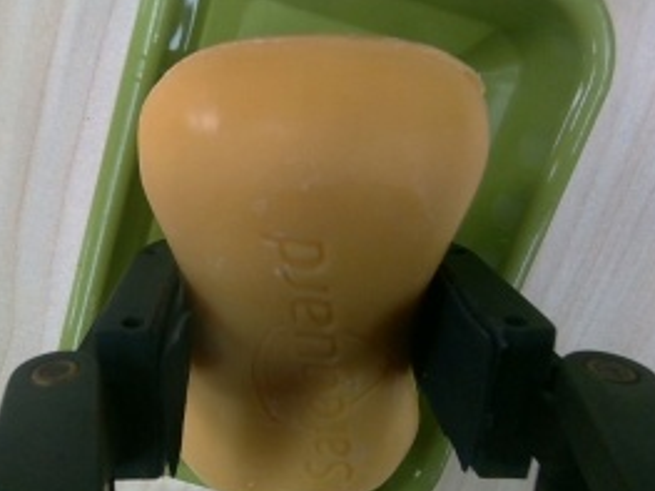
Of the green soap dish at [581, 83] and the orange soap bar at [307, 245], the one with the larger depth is the green soap dish.
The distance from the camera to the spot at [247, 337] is 84 mm.
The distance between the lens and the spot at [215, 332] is 85 mm.
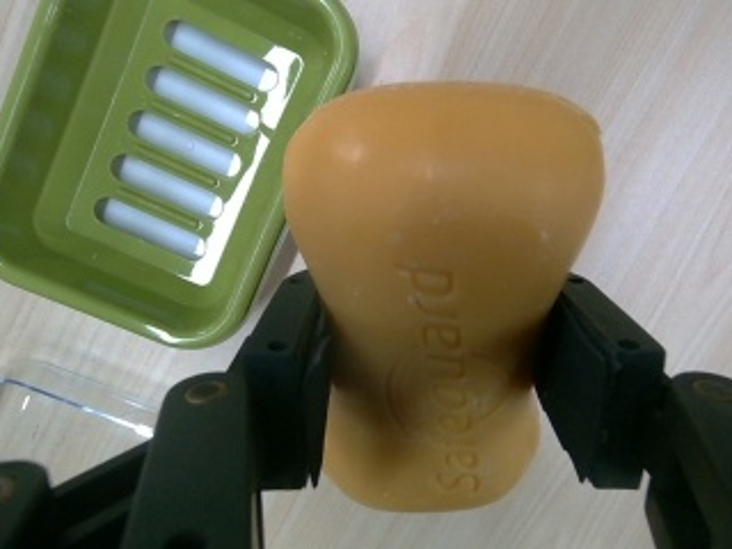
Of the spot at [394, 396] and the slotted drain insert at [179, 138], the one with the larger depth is the slotted drain insert at [179, 138].
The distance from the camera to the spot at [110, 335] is 204 mm.
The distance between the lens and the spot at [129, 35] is 175 mm.
